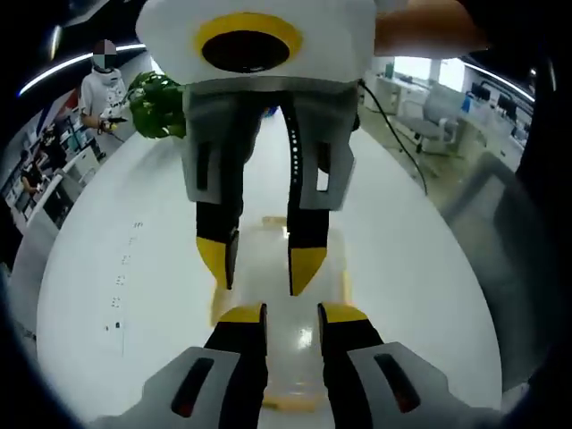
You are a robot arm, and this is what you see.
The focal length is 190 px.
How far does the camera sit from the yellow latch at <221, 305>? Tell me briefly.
Approximately 202mm.
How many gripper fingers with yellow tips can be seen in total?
Four
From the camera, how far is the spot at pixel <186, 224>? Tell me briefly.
290mm, roughly.
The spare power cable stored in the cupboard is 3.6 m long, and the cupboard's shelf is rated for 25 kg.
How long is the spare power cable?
The spare power cable is 3.6 m long.
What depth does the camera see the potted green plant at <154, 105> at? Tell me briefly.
349mm or so.
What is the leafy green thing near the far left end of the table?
It is a plant.
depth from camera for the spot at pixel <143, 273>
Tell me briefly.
About 222mm from the camera.
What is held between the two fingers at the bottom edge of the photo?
Nothing
